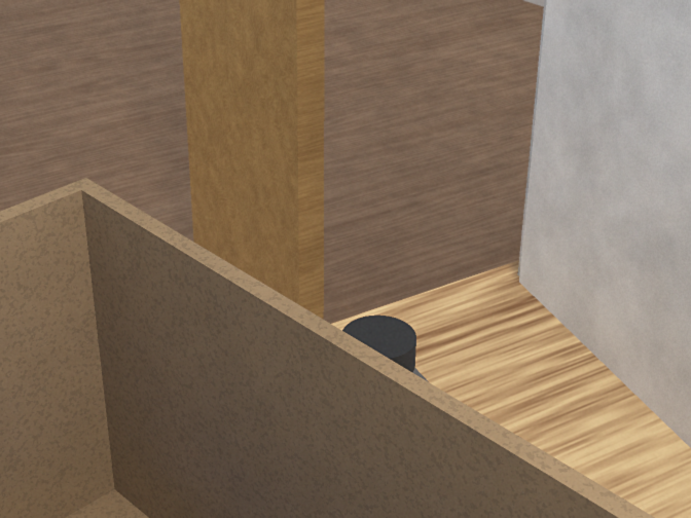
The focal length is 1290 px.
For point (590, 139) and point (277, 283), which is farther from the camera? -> point (277, 283)
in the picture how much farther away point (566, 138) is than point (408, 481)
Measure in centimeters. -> 27 centimetres
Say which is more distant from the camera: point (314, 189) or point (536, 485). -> point (314, 189)
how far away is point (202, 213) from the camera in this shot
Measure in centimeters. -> 221 centimetres
